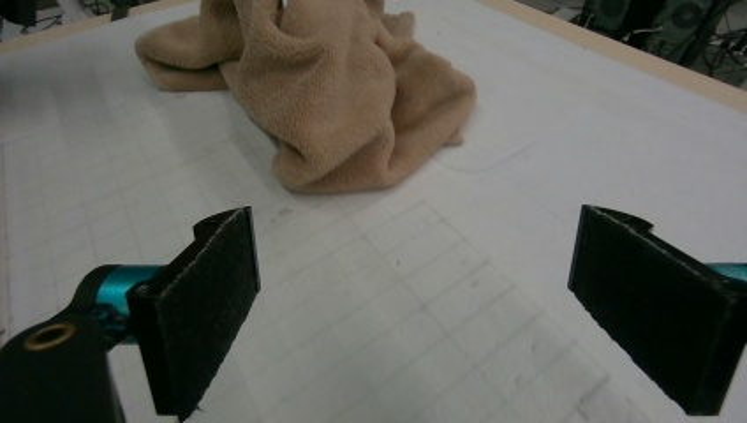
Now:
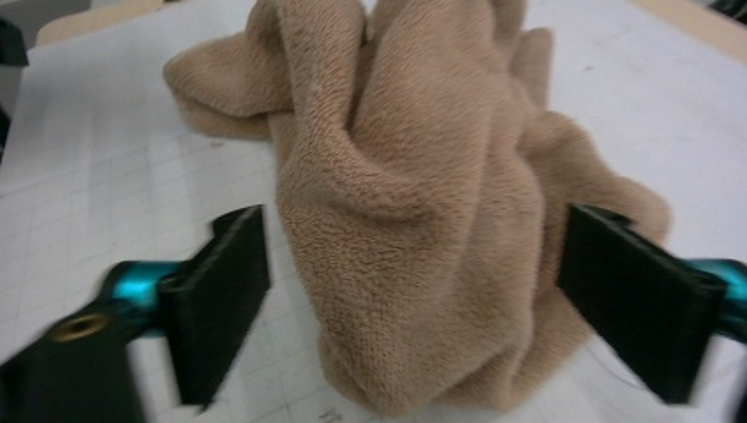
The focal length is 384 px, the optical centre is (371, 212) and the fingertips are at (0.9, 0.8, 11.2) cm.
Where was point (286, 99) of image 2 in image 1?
[232, 50]
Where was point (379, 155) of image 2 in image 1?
[293, 40]
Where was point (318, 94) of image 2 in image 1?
[257, 8]
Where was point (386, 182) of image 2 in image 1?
[298, 42]
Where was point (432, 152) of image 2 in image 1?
[320, 34]
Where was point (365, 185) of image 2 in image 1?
[287, 44]
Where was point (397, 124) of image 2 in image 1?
[302, 20]
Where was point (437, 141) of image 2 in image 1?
[323, 25]
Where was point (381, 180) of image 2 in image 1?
[296, 41]
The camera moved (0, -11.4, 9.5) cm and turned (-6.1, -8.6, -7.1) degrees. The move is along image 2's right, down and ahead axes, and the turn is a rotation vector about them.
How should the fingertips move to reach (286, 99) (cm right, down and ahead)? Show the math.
Same point in image 1: (232, 50)
Lens distortion: small
Without the rotation = (232, 50) rotated by (6.1, 8.6, 7.1) degrees = (312, -6)
Parallax in y = -6 - 99 = -105 px
Pixels from centre = -6 - 212 = -218 px
Depth = (focal length * move down - pixels from centre * move ahead) / parallax = (384 * (-11.4) - (-218) * 9.5) / (-105) = (-4377.6 - (-2071)) / (-105) = -2306.6 / (-105) = 22.0 cm
Right of the camera = (x - centre x) * depth / focal length = (286 - 371) * 22.0 / 384 = -4.9 cm
Down from the camera = (y - centre y) * depth / focal length = (99 - 212) * 22.0 / 384 = -6.5 cm
Offset = (right, down, depth) - fingertips = (-4.9, -6.5, 22.0) - (0.9, 0.8, 11.2) = (-5.8, -7.3, 10.8) cm
If I closed now, would that point be between the fingertips? no
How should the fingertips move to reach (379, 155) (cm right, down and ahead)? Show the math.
Same point in image 1: (293, 40)
Lens distortion: small
Without the rotation = (293, 40) rotated by (6.1, 8.6, 7.1) degrees = (374, -14)
Parallax in y = -14 - 155 = -169 px
Pixels from centre = -14 - 212 = -226 px
Depth = (focal length * move down - pixels from centre * move ahead) / parallax = (384 * (-11.4) - (-226) * 9.5) / (-169) = (-4377.6 - (-2147)) / (-169) = -2230.6 / (-169) = 13.2 cm
Right of the camera = (x - centre x) * depth / focal length = (379 - 371) * 13.2 / 384 = 0.3 cm
Down from the camera = (y - centre y) * depth / focal length = (155 - 212) * 13.2 / 384 = -2.0 cm
Offset = (right, down, depth) - fingertips = (0.3, -2.0, 13.2) - (0.9, 0.8, 11.2) = (-0.6, -2.8, 2.0) cm
If I closed now, would that point be between the fingertips? no
